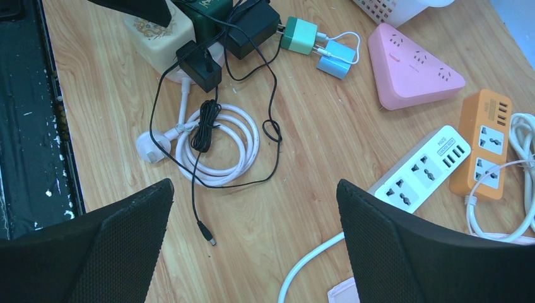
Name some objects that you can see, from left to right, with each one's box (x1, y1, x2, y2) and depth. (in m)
- black plastic tray: [0, 0, 85, 239]; 0.308 m
- black power adapter: [176, 40, 222, 93]; 0.303 m
- black power adapter: [225, 0, 280, 60]; 0.332 m
- green charger: [281, 16, 318, 55]; 0.378 m
- blue charger: [317, 40, 356, 80]; 0.375 m
- white power strip: [368, 126, 471, 213]; 0.336 m
- pink triangular power strip: [368, 23, 466, 110]; 0.365 m
- orange power strip: [449, 90, 512, 200]; 0.373 m

